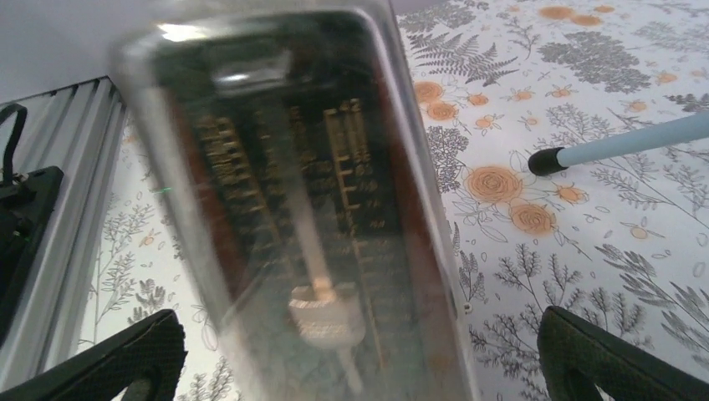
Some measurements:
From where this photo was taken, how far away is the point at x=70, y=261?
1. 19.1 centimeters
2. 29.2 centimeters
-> 2.
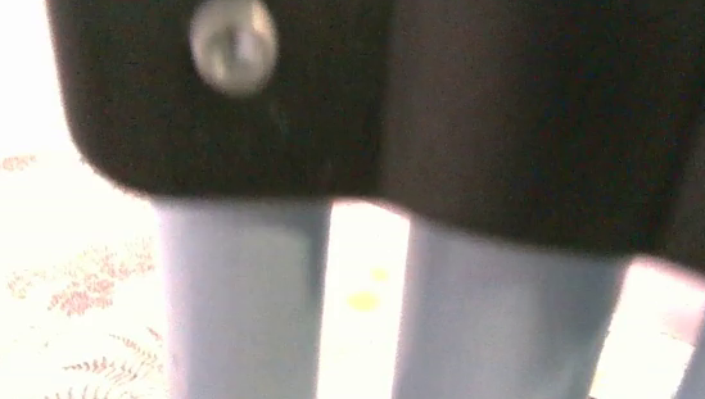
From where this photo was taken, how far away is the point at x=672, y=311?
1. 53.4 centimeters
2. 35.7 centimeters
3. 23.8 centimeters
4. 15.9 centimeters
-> 1.
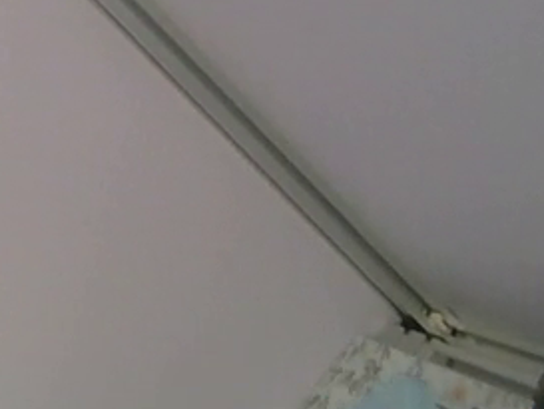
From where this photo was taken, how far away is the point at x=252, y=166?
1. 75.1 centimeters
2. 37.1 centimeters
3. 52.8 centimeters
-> 1.
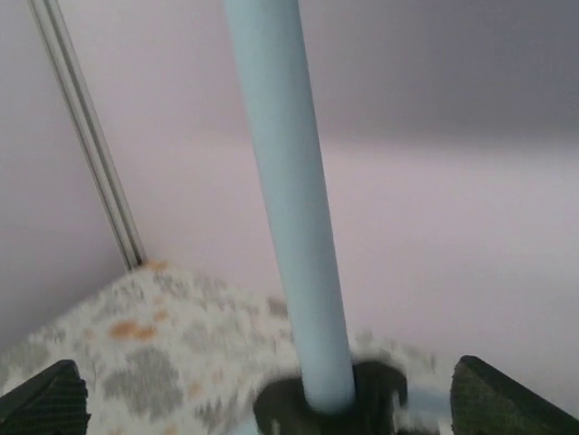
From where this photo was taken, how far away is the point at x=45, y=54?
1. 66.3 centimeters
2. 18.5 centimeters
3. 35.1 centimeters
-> 1.
